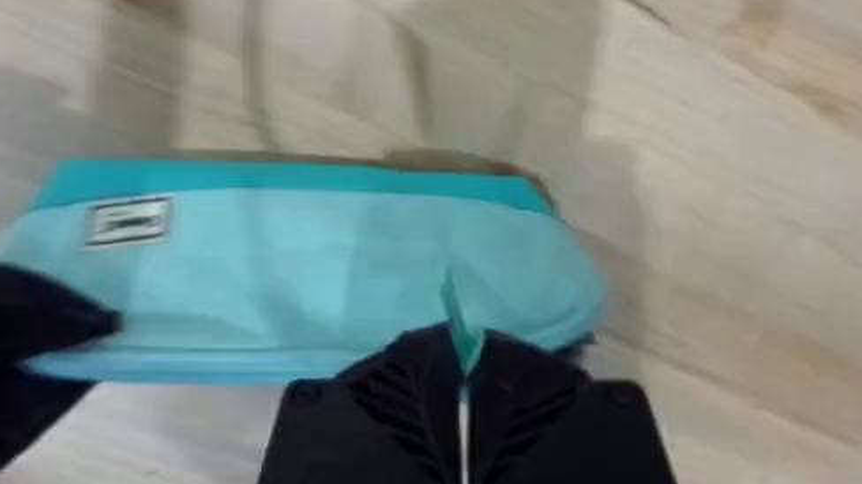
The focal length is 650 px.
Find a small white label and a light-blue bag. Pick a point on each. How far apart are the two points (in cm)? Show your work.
Small white label: pixel (128, 221), depth: about 24.7 cm
Light-blue bag: pixel (269, 265), depth: about 23.6 cm
Gap in the image plane: about 6.0 cm
Depth gap = 24.7 - 23.6 = 1.1 cm
Distance = sqrt(gap in the image plane^2 + depth gap^2) = sqrt(6.0^2 + 1.1^2) = 6.1 cm
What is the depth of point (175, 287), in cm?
23.3
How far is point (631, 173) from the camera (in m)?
0.288
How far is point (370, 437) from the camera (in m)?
0.152
